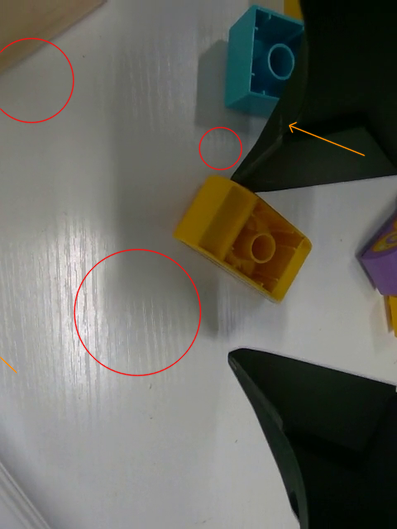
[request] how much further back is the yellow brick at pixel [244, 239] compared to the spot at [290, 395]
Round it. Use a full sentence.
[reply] The extra depth of the yellow brick at pixel [244, 239] over the spot at [290, 395] is 3 cm.
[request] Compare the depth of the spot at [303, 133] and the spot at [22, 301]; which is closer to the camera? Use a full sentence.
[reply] Checking the spot at [303, 133] against the spot at [22, 301], the one with less depth is the spot at [303, 133].
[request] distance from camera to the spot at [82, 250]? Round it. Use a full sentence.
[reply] The depth of the spot at [82, 250] is 13 cm.
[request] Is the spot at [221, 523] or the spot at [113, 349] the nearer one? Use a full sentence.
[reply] Between the spot at [221, 523] and the spot at [113, 349], the one closer to the camera is the spot at [113, 349].
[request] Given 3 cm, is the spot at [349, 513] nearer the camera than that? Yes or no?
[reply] no
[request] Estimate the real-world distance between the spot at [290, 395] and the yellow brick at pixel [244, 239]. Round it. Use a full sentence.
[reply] A string stretched from the spot at [290, 395] to the yellow brick at pixel [244, 239] would measure 6 cm.
